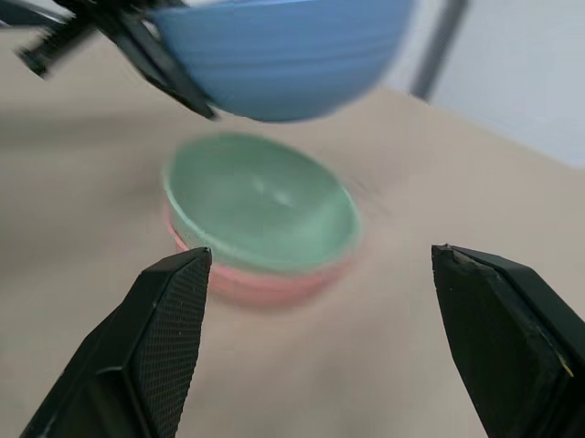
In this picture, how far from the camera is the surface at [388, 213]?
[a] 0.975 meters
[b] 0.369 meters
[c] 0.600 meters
[b]
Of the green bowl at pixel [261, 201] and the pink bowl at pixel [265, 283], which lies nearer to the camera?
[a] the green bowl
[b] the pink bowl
[b]
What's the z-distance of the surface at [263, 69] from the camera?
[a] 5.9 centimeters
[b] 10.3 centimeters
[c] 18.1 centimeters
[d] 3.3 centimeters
[c]
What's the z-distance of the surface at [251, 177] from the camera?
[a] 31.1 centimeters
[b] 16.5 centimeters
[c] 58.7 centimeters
[a]
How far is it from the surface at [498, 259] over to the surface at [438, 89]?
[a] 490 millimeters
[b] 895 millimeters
[b]
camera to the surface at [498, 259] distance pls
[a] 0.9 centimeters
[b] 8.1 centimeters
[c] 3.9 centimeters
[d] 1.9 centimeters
[b]
